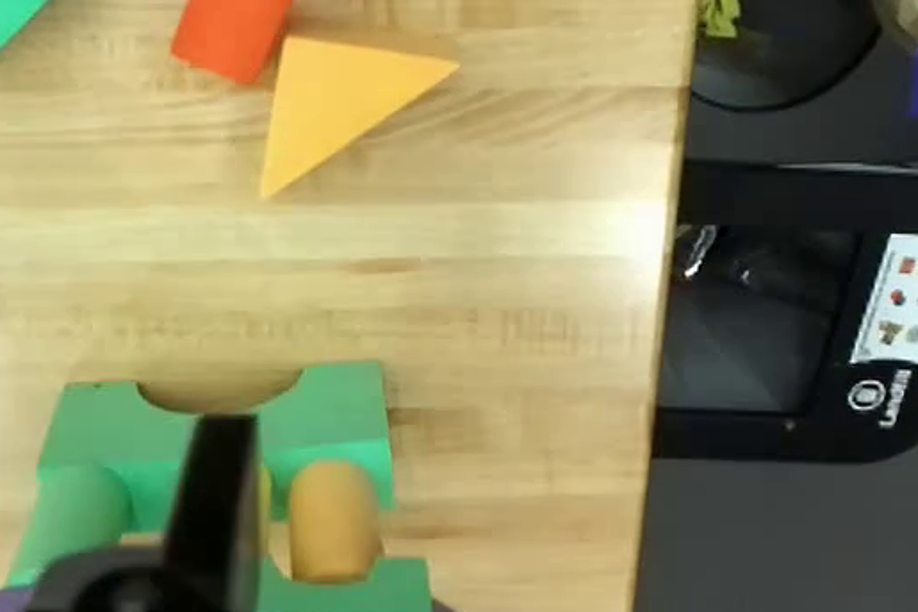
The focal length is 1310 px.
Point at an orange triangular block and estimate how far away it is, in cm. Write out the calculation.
Location: (350, 81)
Edge pixels: (294, 34), (362, 134)
Span in the image = √((362 − 294)² + (134 − 34)²) = 121 px
True span ≈ 4.8 cm
Distance = focal length × true span ÷ span in the image = 1310 × 4.8 ÷ 121 = 52.0 cm
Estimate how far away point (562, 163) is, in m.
0.58
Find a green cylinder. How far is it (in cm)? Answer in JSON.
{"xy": [81, 514], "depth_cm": 52.9}
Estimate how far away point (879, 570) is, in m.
1.85
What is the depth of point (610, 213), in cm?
59.0
